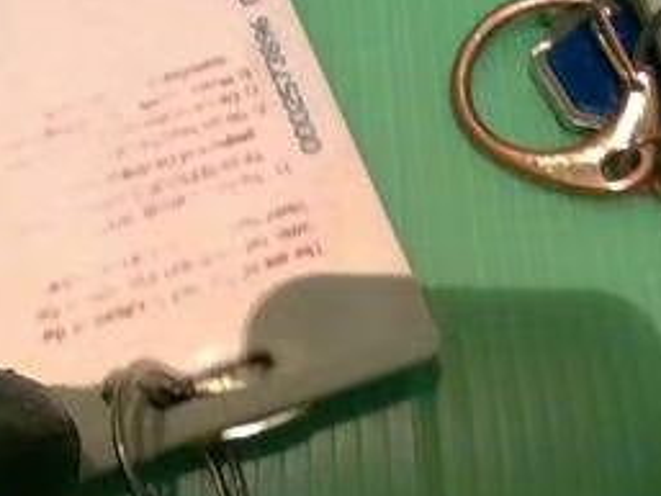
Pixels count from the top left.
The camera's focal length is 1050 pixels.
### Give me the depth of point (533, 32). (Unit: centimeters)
Maybe 13.2 cm.

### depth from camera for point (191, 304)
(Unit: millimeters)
About 106 mm.

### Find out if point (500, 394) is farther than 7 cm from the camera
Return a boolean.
True

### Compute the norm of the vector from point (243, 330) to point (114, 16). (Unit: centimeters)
I'd say 4.3 cm.

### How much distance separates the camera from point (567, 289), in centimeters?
11.7 cm from the camera.

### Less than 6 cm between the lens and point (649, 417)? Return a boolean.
False

